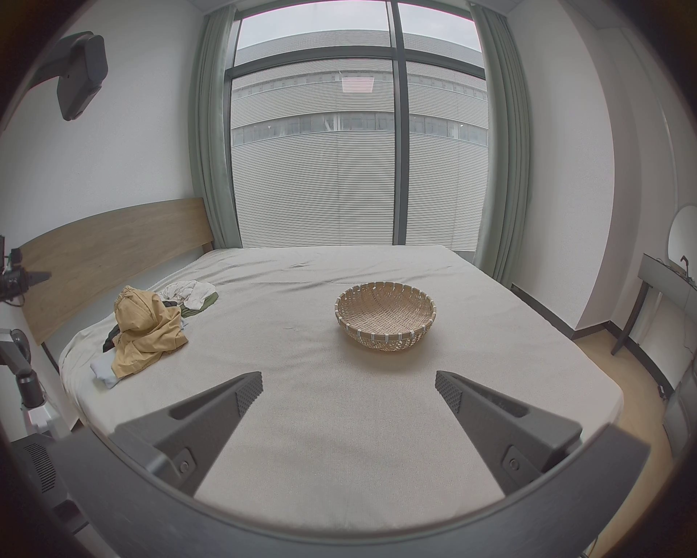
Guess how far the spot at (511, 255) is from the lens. 1.25 m
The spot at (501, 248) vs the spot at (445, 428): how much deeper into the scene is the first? 1.02 m
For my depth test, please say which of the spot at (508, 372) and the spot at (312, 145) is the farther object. the spot at (312, 145)
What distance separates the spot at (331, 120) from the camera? 1.17 m
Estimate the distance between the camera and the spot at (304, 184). 1.37 m
